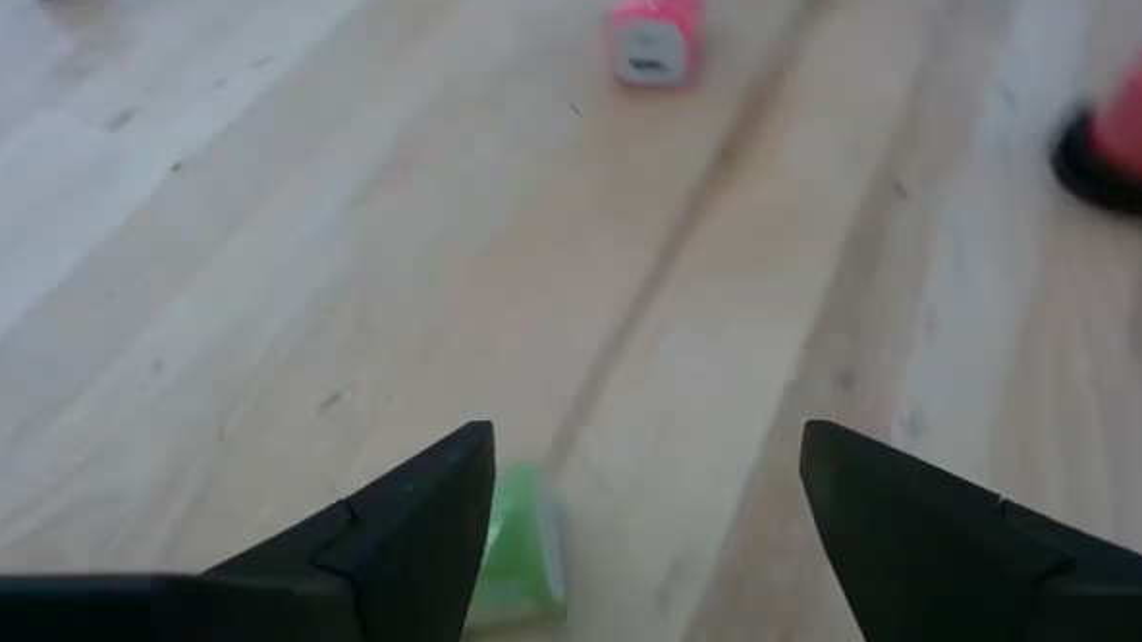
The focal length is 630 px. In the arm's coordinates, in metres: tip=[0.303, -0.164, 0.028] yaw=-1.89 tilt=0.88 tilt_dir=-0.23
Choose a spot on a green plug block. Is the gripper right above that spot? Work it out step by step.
Green plug block: pixel (519, 544)
Spot straight below the gripper: (649, 499)
Error right in the image ≈ -0.027 m
Error up in the image ≈ -0.012 m
Image right, in the arm's axes = (cos(yaw), sin(yaw)) = (cos(-1.89), sin(-1.89)) = (-0.314, -0.949)
Image up, in the arm's axes = (-sin(yaw), cos(yaw)) = (0.949, -0.314)
Move = error right × image right + error up × image up = -0.027 × (-0.314, -0.949) + (-0.012) × (0.949, -0.314) = (-0.003, 0.029) m
Target = tip + move = (0.303, -0.164) + (-0.003, 0.029) = (0.300, -0.135) m
Distance to move = √((-0.003)² + 0.029²) = 0.029 m
Lined up (within 0.02 m)? 0.029 ≥ 0.02, so no
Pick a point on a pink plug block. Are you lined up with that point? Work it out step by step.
Pink plug block: pixel (654, 27)
Spot straight below the gripper: (649, 499)
Error right in the image ≈ 0.010 m
Error up in the image ≈ 0.150 m
Image right, in the arm's axes = (cos(yaw), sin(yaw)) = (cos(-1.89), sin(-1.89)) = (-0.314, -0.949)
Image up, in the arm's axes = (-sin(yaw), cos(yaw)) = (0.949, -0.314)
Move = error right × image right + error up × image up = 0.010 × (-0.314, -0.949) + 0.150 × (0.949, -0.314) = (0.139, -0.057) m
Target = tip + move = (0.303, -0.164) + (0.139, -0.057) = (0.442, -0.221) m
Distance to move = √(0.139² + (-0.057)²) = 0.150 m
Lined up (within 0.02 m)? 0.150 ≥ 0.02, so no
